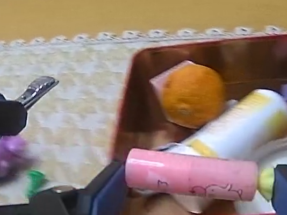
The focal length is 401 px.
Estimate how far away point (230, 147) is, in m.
0.280
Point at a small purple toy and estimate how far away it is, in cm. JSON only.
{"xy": [0, 155], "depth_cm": 32.1}
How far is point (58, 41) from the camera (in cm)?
51.4
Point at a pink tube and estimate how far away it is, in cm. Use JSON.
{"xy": [191, 175], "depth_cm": 14.1}
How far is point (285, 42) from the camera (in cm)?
35.9
